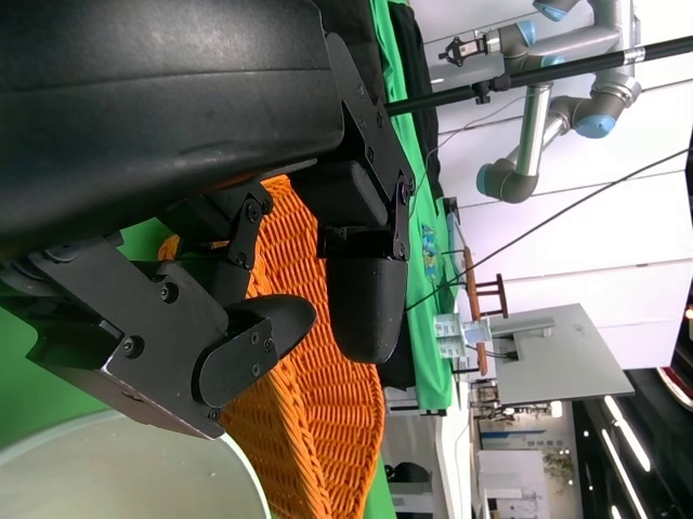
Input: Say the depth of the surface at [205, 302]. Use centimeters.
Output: 9.7 centimeters.
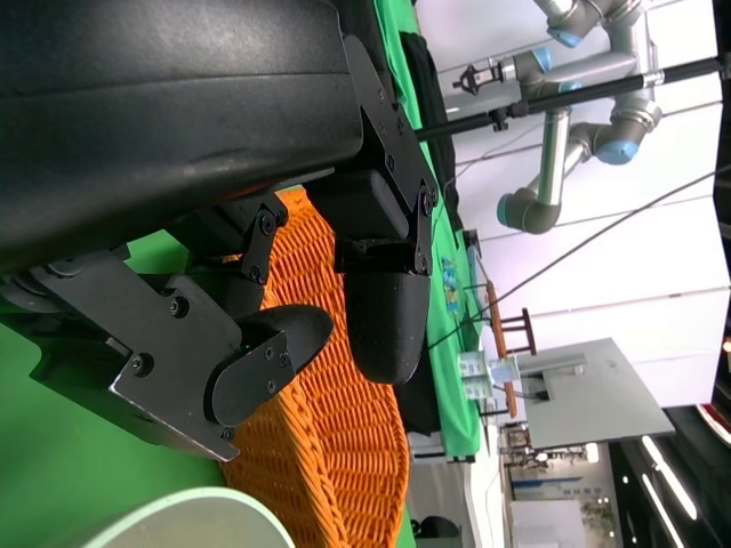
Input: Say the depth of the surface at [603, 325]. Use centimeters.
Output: 199.7 centimeters.
